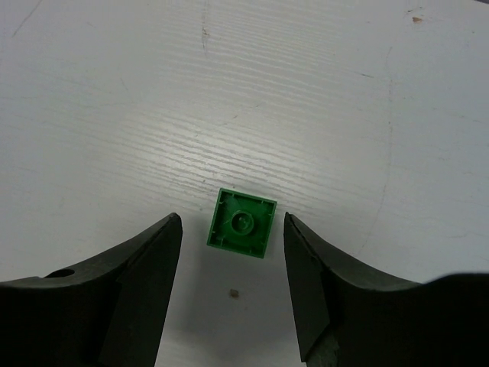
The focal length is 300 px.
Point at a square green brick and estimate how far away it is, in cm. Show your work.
Location: (243, 217)
Endpoints: (235, 252), (248, 195)
Size in pixels = sqrt((248 - 235)**2 + (252 - 195)**2) = 58 px
True size ~ 3.1 cm
Depth = focal length * true size / size in pixels = 300 * 3.1 / 58 = 16.0 cm
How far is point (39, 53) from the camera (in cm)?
18.6
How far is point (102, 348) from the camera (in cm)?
7.0
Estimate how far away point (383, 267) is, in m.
0.184
